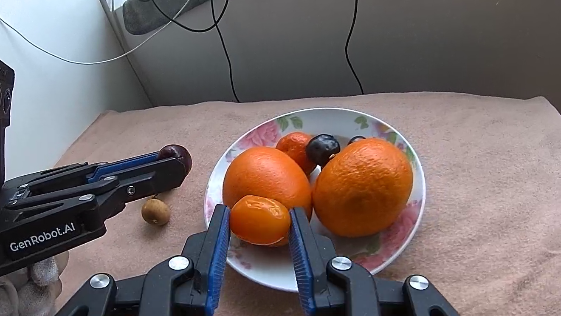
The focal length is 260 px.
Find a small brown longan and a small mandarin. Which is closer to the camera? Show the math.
Small brown longan: pixel (155, 211), depth ~ 23.6 cm
Small mandarin: pixel (261, 220), depth ~ 10.9 cm
Depths: 10.9 < 23.6
Closer to the camera: small mandarin
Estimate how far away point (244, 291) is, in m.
0.175
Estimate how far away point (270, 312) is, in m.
0.157
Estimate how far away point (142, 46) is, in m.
0.525
